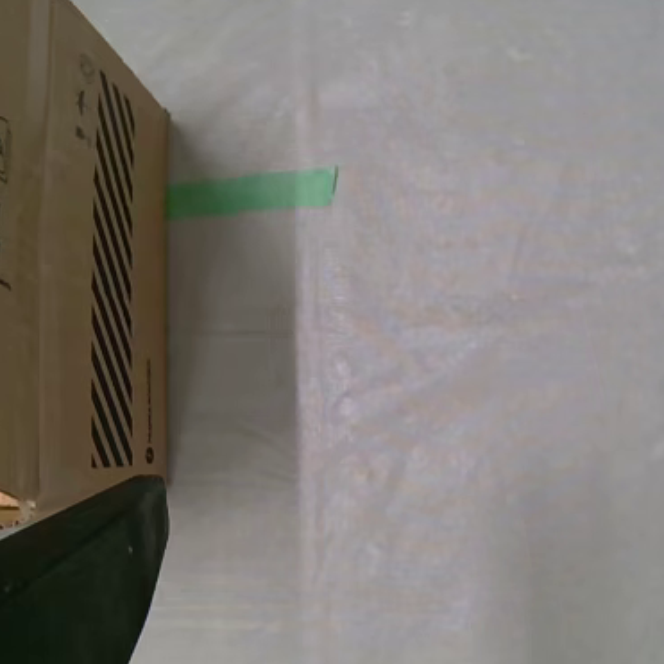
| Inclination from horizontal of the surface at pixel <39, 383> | 83° |
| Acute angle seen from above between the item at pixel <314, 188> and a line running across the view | 2° |
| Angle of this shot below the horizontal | 76° |
